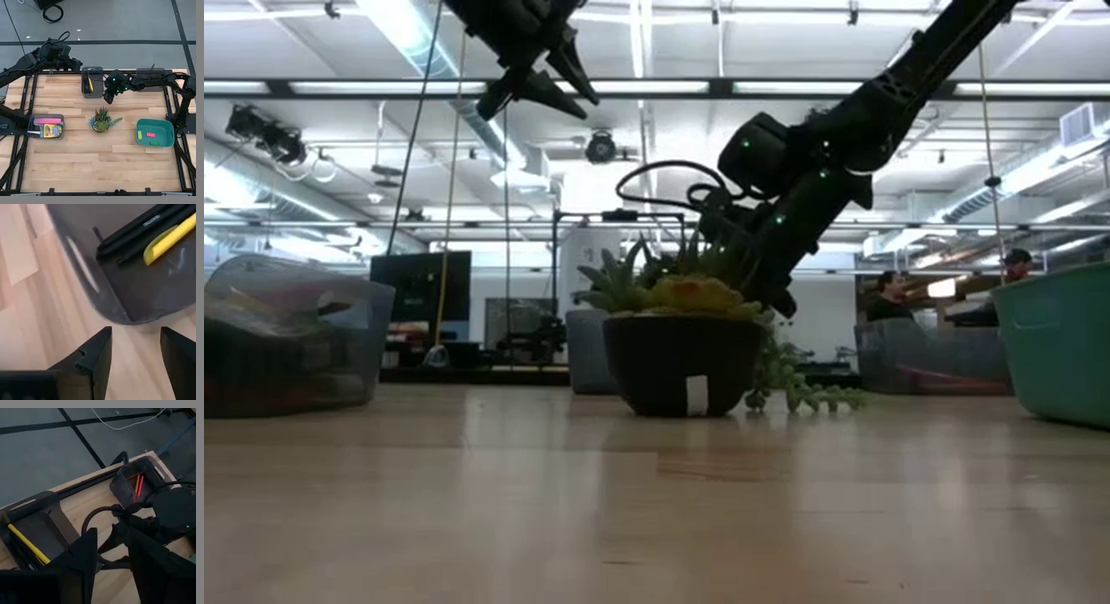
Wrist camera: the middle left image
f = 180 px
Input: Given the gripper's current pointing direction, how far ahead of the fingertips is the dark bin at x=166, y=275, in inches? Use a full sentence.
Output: Along the gripper's pointing direction, the dark bin at x=166, y=275 lies ahead of the fingertips by 3.2in.
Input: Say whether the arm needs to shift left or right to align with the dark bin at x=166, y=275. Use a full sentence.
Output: In the photo, the dark bin at x=166, y=275 is found to the right of the gripper.
